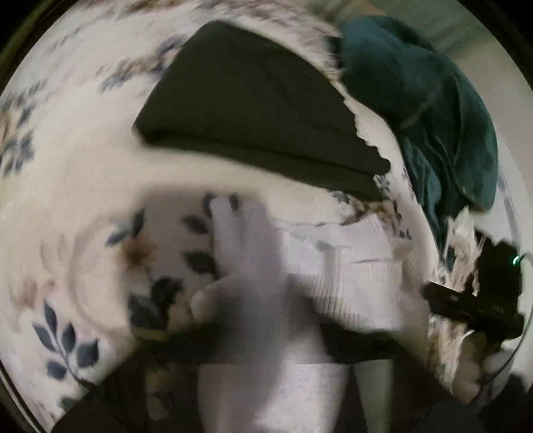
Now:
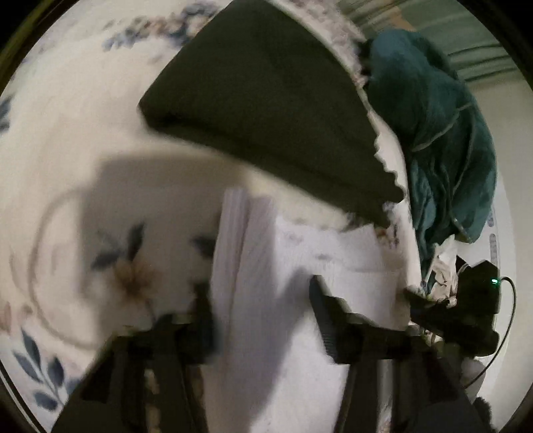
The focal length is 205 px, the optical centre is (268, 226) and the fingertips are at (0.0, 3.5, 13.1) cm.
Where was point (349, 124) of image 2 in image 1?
[326, 112]
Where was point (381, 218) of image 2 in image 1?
[372, 194]
